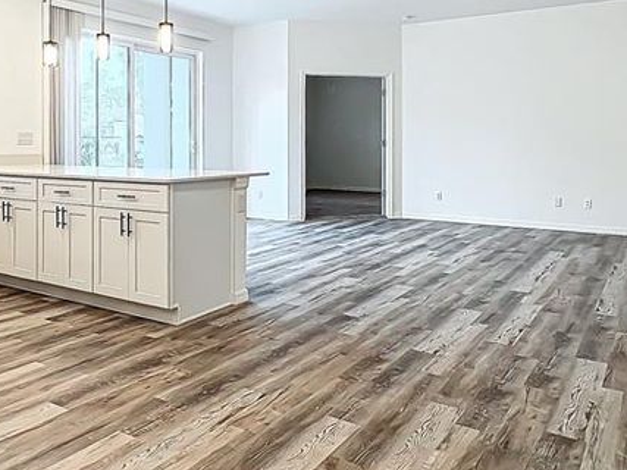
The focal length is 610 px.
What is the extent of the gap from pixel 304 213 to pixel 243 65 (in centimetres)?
241

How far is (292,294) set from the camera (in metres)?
4.72

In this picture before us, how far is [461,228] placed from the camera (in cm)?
819

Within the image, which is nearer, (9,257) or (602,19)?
(9,257)

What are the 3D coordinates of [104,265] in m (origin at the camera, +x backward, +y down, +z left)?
(-4.11, 0.18, 1.41)

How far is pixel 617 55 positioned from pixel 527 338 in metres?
5.17

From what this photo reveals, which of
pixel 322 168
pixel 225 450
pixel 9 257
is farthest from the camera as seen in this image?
pixel 322 168

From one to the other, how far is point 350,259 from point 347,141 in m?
7.81

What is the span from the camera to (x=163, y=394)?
9.55 feet

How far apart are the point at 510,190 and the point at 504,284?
3.55 meters

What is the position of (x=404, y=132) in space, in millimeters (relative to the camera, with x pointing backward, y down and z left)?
(-8998, -1567, -1348)

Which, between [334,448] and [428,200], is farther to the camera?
[428,200]

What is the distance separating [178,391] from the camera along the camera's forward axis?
9.67 ft

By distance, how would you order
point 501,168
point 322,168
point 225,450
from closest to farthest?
point 225,450
point 501,168
point 322,168

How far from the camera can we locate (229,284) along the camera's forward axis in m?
4.34

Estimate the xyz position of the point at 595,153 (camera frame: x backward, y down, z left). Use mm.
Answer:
(-7732, -1075, -3527)

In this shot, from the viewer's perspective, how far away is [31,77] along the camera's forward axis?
5.87 m

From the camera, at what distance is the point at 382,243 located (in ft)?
23.0

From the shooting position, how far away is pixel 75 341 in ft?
11.9

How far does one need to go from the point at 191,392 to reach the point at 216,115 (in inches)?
248

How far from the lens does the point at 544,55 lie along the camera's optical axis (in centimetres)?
779

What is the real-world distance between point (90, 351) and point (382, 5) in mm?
5790

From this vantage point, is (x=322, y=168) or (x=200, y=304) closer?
(x=200, y=304)
